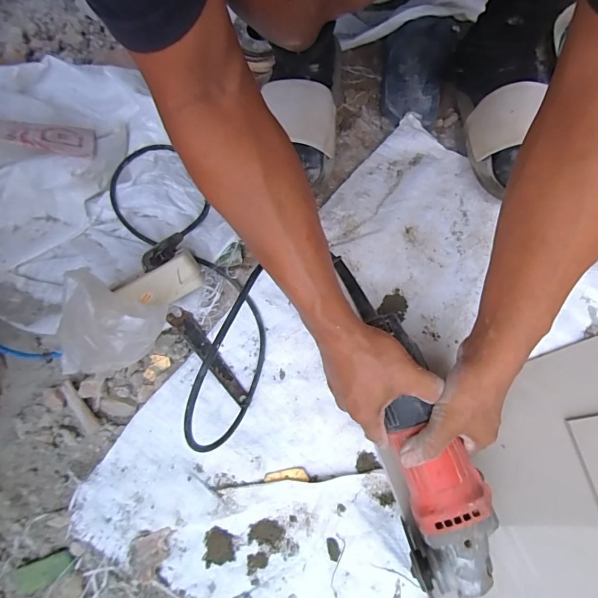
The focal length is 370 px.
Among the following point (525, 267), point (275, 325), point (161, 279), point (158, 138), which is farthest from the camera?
point (158, 138)

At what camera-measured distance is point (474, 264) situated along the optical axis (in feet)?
1.442

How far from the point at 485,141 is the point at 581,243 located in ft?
0.858

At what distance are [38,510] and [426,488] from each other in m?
0.431

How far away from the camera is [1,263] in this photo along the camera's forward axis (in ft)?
1.534

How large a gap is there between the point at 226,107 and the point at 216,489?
1.272 feet

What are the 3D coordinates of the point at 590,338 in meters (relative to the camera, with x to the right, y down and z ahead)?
(0.326, 0.044, 0.416)

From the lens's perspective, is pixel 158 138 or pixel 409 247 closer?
pixel 409 247

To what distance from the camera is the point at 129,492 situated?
41.9 cm

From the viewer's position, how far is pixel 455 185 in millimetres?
472

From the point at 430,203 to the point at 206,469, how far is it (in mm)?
414

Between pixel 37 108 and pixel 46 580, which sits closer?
pixel 46 580

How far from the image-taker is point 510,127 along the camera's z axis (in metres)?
0.430

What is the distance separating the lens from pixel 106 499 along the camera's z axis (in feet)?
1.366

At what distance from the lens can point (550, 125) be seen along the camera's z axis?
238mm

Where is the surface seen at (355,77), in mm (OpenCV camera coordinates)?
(83, -325, 551)

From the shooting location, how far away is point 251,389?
1.417 ft

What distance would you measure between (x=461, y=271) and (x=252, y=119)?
11.76 inches

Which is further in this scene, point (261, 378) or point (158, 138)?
point (158, 138)

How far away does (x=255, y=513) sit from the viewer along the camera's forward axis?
0.420 meters

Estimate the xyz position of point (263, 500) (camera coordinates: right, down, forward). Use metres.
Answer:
(-0.040, 0.226, 0.420)

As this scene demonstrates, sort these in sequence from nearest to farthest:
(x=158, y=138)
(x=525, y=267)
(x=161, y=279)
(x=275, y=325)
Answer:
(x=525, y=267) → (x=161, y=279) → (x=275, y=325) → (x=158, y=138)

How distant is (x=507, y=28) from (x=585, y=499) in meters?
0.496
